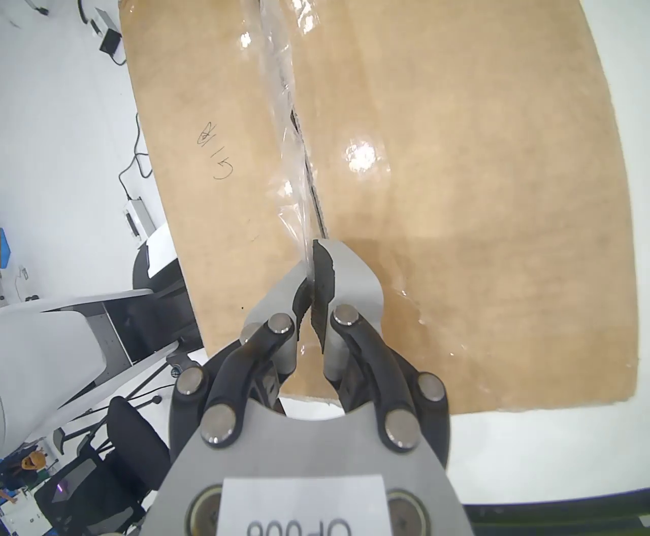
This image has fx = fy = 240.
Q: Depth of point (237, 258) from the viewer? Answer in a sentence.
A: I'd say 168 mm.
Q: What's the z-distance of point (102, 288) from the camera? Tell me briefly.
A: 1631 mm.
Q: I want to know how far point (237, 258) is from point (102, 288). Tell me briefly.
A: Close to 2057 mm.
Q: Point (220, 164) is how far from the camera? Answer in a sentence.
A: It's about 161 mm away.
